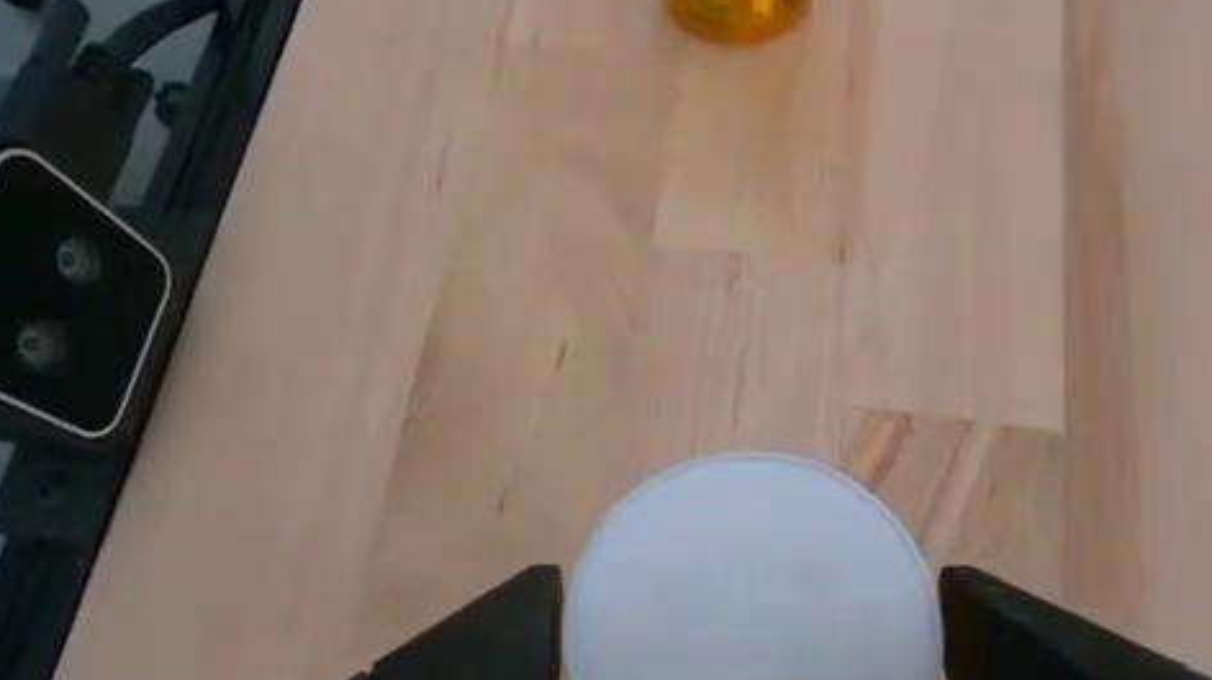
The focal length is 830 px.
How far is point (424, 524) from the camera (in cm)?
16.8
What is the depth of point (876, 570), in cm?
9.8
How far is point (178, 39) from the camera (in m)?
0.204
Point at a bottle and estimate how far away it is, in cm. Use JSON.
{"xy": [730, 24], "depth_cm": 20.3}
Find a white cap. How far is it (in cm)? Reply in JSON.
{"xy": [753, 612], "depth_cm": 9.7}
